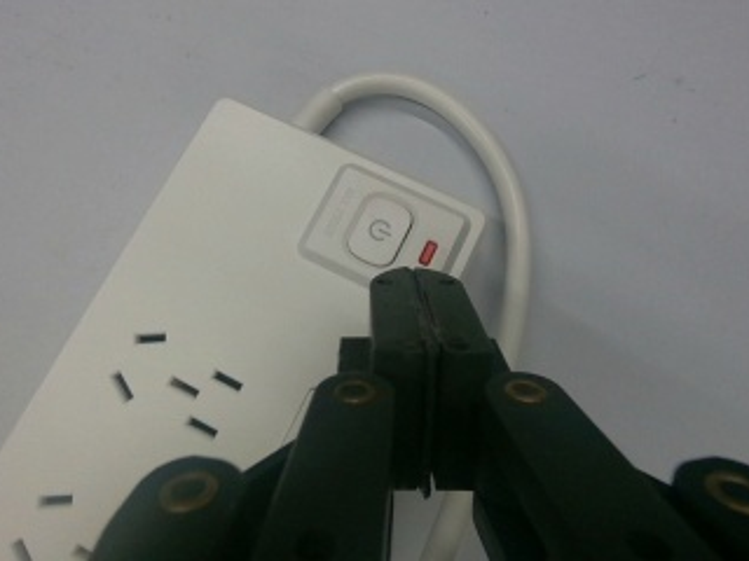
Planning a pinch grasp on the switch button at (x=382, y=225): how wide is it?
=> 13 millimeters
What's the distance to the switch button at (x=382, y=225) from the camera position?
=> 134 millimeters
